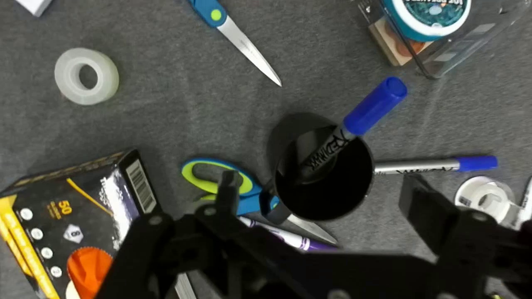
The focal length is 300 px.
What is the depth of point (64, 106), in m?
0.319
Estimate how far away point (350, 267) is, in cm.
9.0
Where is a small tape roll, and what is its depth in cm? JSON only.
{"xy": [78, 57], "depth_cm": 29.4}
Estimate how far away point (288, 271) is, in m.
0.079
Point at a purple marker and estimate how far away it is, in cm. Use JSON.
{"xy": [300, 242], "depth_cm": 36.0}
